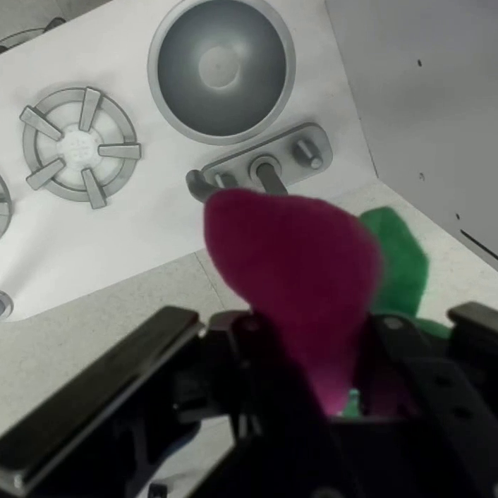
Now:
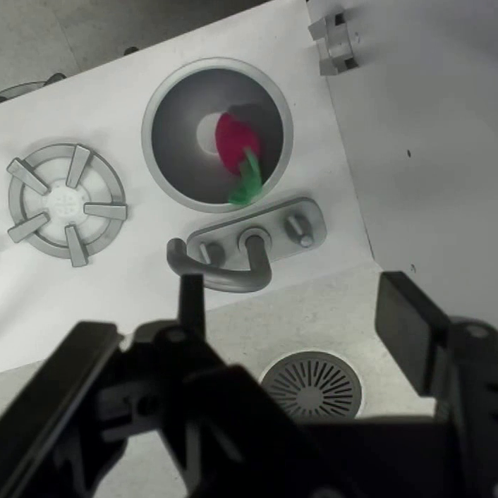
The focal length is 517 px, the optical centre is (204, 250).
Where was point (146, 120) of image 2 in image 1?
[151, 58]
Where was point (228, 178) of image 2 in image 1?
[234, 109]
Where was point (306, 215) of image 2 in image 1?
[312, 139]
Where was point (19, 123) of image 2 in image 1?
[26, 70]
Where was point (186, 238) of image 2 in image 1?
[200, 170]
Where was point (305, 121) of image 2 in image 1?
[306, 47]
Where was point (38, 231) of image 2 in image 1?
[55, 177]
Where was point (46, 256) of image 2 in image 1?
[64, 201]
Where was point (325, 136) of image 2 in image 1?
[326, 60]
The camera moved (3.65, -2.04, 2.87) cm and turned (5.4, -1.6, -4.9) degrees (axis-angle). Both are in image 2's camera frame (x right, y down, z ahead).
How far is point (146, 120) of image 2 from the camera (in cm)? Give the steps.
Same point in image 1: (151, 58)
Lens distortion: small
With the camera's turn undone = (151, 58) rotated by (-5.4, 1.6, 4.9) degrees = (181, 109)
Shift in x = 181 - 146 = 35 px
Pixels from centre = 181 - 204 = -23 px
Depth = (focal length · move right - pixels from centre · move ahead) / shift = (517 · 3.65 - (-23) · 2.87) / 35 = (1887.05 - (-66.01)) / 35 = 1953.06 / 35 = 55.8 cm
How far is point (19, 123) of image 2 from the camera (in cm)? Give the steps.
Same point in image 1: (26, 70)
Lens distortion: small
With the camera's turn undone = (26, 70) rotated by (-5.4, 1.6, 4.9) degrees = (60, 111)
Shift in x = 60 - 19 = 41 px
Pixels from centre = 60 - 204 = -144 px
Depth = (focal length · move right - pixels from centre · move ahead) / shift = (517 · 3.65 - (-144) · 2.87) / 41 = (1887.05 - (-413.28)) / 41 = 2300.33 / 41 = 56.1 cm
